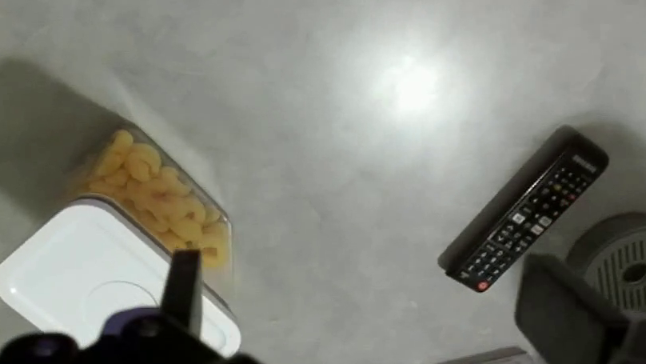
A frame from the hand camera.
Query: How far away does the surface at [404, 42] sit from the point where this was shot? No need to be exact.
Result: roughly 20 inches
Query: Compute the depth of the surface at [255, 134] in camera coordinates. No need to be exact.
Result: roughly 20 inches
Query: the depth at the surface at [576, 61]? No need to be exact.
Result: roughly 21 inches
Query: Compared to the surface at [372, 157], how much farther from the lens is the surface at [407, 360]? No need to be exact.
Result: roughly 5 inches
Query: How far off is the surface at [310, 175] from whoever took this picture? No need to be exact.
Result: roughly 21 inches
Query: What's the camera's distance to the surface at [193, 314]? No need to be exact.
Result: roughly 5 inches
